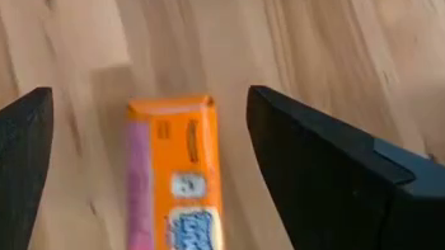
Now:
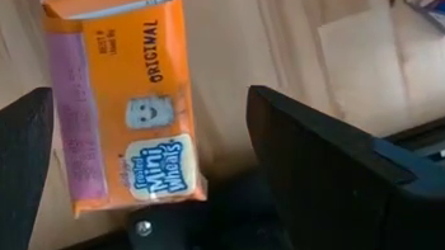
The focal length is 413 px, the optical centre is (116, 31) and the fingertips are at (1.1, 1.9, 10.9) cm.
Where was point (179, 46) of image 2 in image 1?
[212, 141]
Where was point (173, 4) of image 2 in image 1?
[209, 111]
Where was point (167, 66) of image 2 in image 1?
[202, 152]
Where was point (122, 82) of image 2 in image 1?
[172, 160]
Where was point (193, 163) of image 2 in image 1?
[220, 237]
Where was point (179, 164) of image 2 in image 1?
[209, 233]
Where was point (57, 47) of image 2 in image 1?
[132, 130]
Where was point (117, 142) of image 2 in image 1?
[164, 206]
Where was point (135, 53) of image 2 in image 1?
[181, 140]
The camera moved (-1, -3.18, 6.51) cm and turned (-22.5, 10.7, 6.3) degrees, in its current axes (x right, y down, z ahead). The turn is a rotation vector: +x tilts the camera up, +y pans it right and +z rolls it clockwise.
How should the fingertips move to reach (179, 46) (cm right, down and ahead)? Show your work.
In image 1: (212, 141)
Lens distortion: small
Corrected for the turn = (212, 141) rotated by (22.5, -10.7, -6.3) degrees = (133, -31)
Parallax in y = -31 - 46 = -77 px
Pixels from centre = -31 - 31 = -62 px
Depth = (focal length × move down - pixels from centre × move ahead) / parallax = (413 × (-3.18) - (-62) × 6.51) / (-77) = (-1313.34 - (-403.62)) / (-77) = -909.72 / (-77) = 11.8 cm
Right of the camera = (x - centre x) × depth / focal length = (179 - 116) × 11.8 / 413 = 1.8 cm
Down from the camera = (y - centre y) × depth / focal length = (46 - 31) × 11.8 / 413 = 0.4 cm
Offset = (right, down, depth) - fingertips = (1.8, 0.4, 11.8) - (1.1, 1.9, 10.9) = (0.7, -1.5, 0.9) cm
Between the fingers? maybe
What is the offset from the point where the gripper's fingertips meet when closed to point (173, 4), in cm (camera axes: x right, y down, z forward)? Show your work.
In image 1: (209, 111)
Lens distortion: small
Corrected for the turn = (209, 111) rotated by (22.5, -10.7, -6.3) degrees = (129, -60)
Parallax in y = -60 - 4 = -64 px
Pixels from centre = -60 - 31 = -91 px
Depth = (focal length × move down - pixels from centre × move ahead) / parallax = (413 × (-3.18) - (-91) × 6.51) / (-64) = (-1313.34 - (-592.41)) / (-64) = -720.93 / (-64) = 11.3 cm
Right of the camera = (x - centre x) × depth / focal length = (173 - 116) × 11.3 / 413 = 1.6 cm
Down from the camera = (y - centre y) × depth / focal length = (4 - 31) × 11.3 / 413 = -0.7 cm
Offset = (right, down, depth) - fingertips = (1.6, -0.7, 11.3) - (1.1, 1.9, 10.9) = (0.5, -2.6, 0.4) cm
Between the fingers? no
